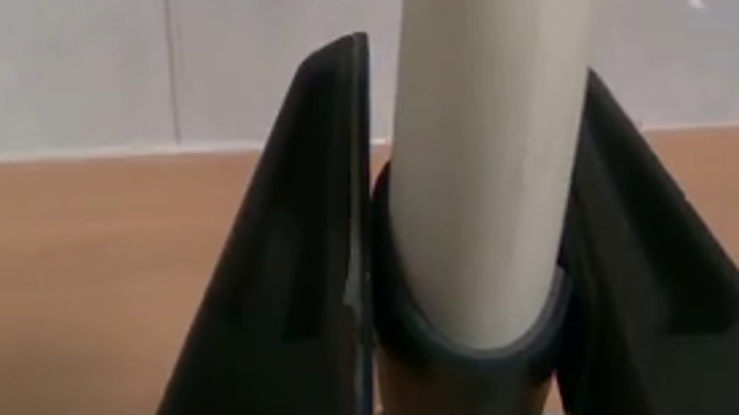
> The spot at 183,279 to the spot at 81,317, how far? Answer in centimetres. Tell me briefly.
Best guess: 7.0 centimetres.
> Is the spot at 172,103 farther from the camera than the spot at 135,373?
yes
> what depth is the spot at 60,41 at
Answer in centimetres. Tell me briefly.
It's 67.9 centimetres away.
> The spot at 92,87 or the spot at 81,317: which one is nearer the camera? Tell me briefly.
The spot at 81,317 sits closer.
> Please report the distance between the lens and the spot at 183,279. Answer in centimetres. Tell me briefly.
Estimated at 59.9 centimetres.
> What is the depth value of the spot at 38,360? Answer in centimetres. Tell me briefly.
It's roughly 53.2 centimetres from the lens.
